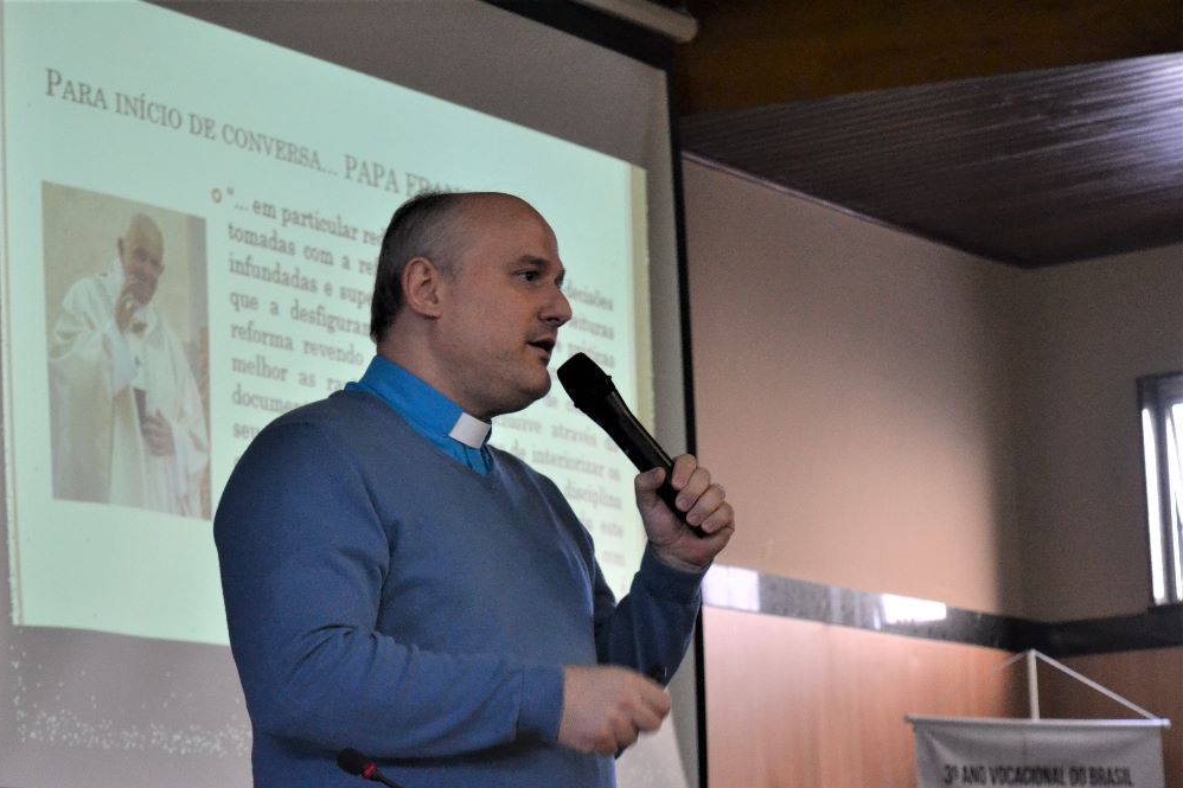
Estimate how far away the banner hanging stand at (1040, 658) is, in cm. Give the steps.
Endpoints: (1024, 651), (1168, 726)
True size ~ 35.0 cm
Size in pixels = sqrt((1168 - 1024)**2 + (726 - 651)**2) = 162 px
Focal length ~ 3570 px
Depth = focal length * true size / size in pixels = 3570 * 35.0 / 162 = 771.3 cm
